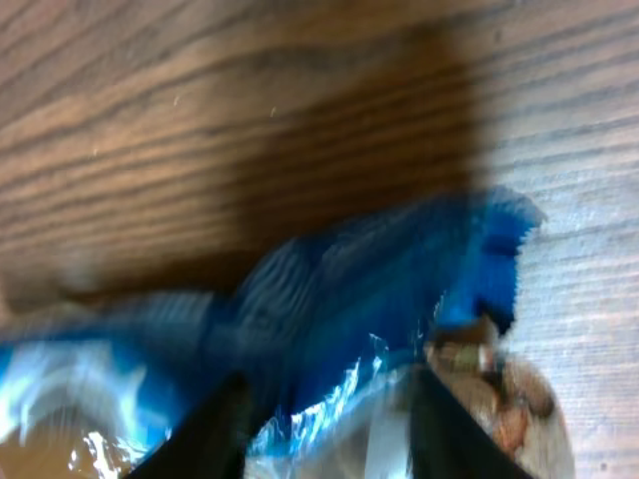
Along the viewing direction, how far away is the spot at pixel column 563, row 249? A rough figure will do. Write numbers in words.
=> One hundred thirteen millimetres.
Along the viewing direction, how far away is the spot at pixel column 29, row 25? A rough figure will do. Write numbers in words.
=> One hundred eight millimetres.
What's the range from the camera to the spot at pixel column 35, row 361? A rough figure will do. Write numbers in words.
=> One hundred fifty-four millimetres.
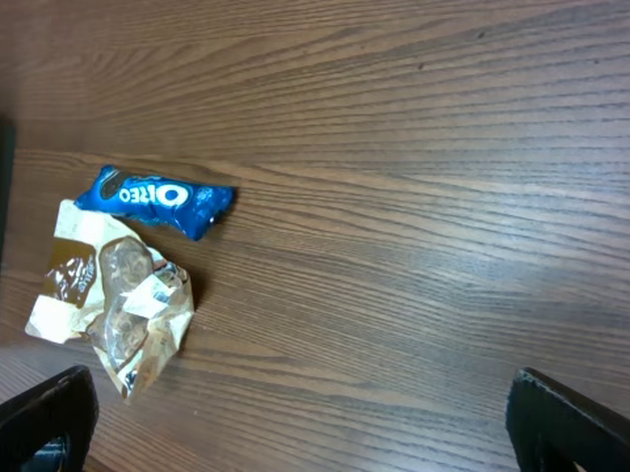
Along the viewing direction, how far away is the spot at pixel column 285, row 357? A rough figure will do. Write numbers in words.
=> Three hundred sixty-nine millimetres.
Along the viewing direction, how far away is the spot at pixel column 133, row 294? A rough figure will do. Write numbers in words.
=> Three hundred ninety-five millimetres.
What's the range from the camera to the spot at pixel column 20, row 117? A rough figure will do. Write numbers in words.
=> Five hundred seventy-six millimetres.
